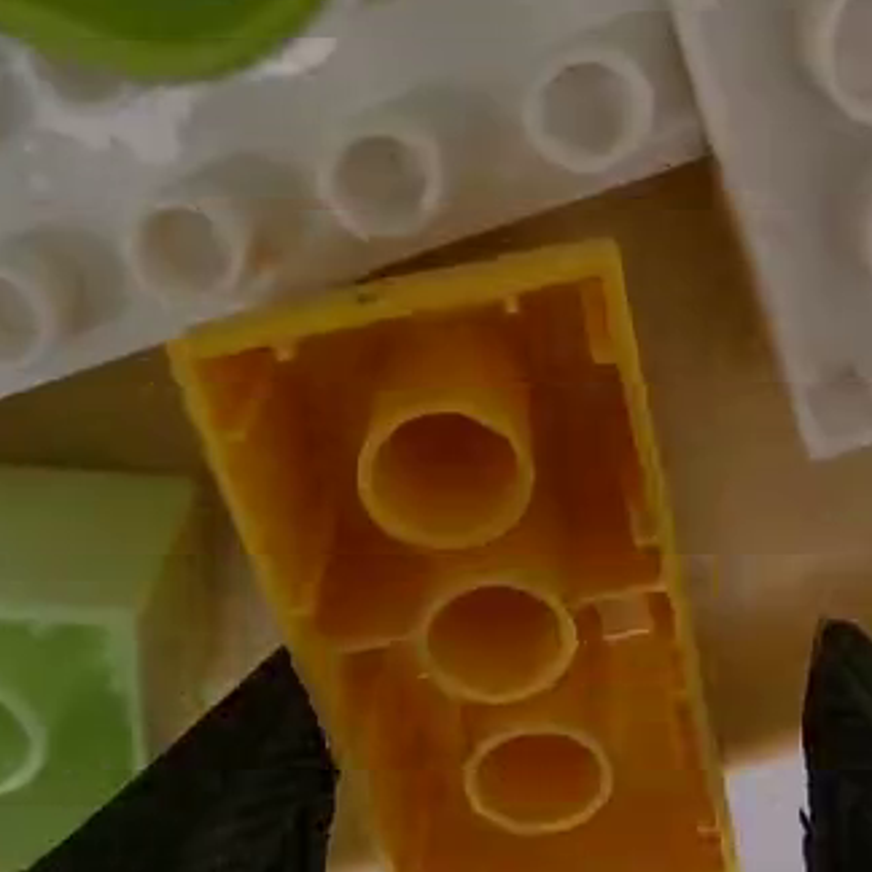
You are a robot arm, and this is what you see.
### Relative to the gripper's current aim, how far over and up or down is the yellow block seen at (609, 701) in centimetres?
right: 0.4 centimetres, down: 0.0 centimetres

